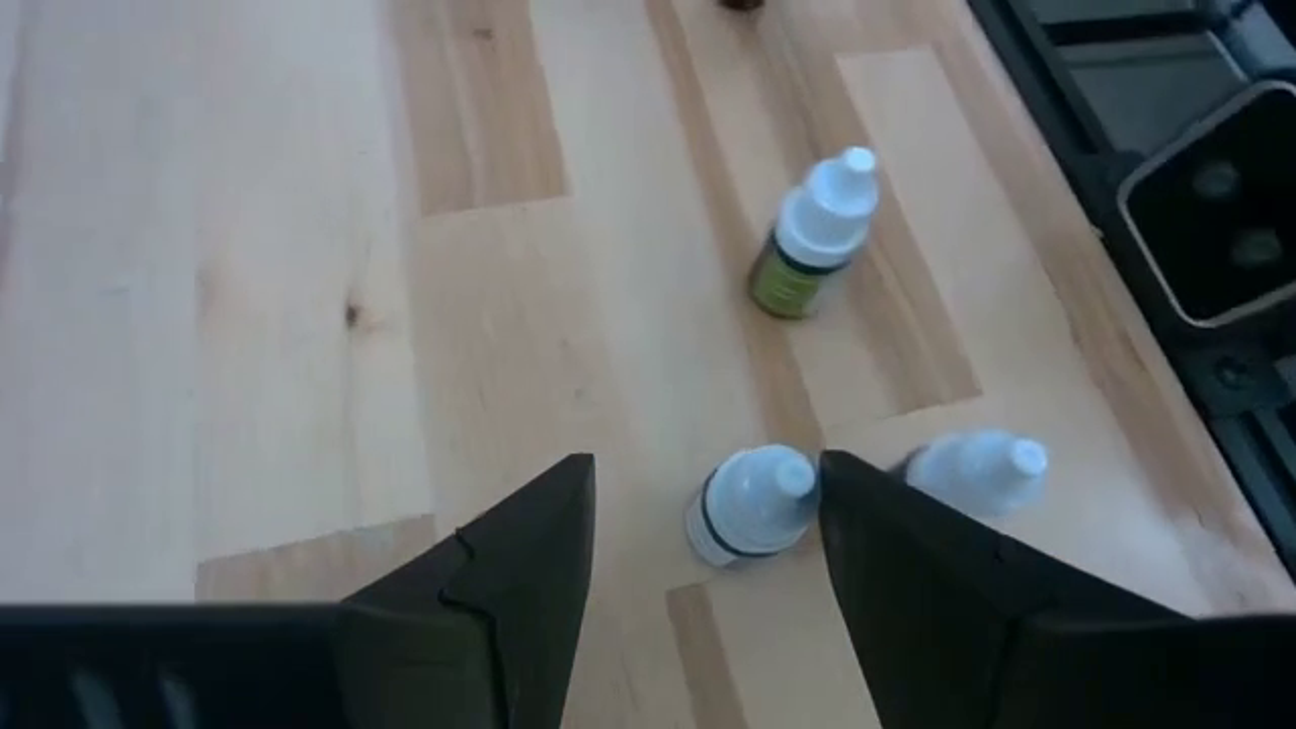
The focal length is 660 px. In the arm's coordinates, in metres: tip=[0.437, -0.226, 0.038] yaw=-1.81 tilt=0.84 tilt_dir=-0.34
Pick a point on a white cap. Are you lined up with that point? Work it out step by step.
White cap: pixel (748, 509)
Going straight down, the gripper lands at: (699, 507)
Gap right in the image ≈ 0.007 m
Gap up in the image ≈ -0.002 m
Image right, in the arm's axes = (cos(yaw), sin(yaw)) = (cos(-1.81), sin(-1.81)) = (-0.237, -0.972)
Image up, in the arm's axes = (-sin(yaw), cos(yaw)) = (0.972, -0.237)
Move = gap right · image right + gap up · image up = 0.007 · (-0.237, -0.972) + (-0.002) · (0.972, -0.237) = (-0.004, -0.006) m
New position = tip + move = (0.437, -0.226) + (-0.004, -0.006) = (0.433, -0.232) m
Length of the move = √((-0.004)² + (-0.006)²) = 0.007 m
Lined up (within 0.02 m)? 0.007 < 0.02, so yes
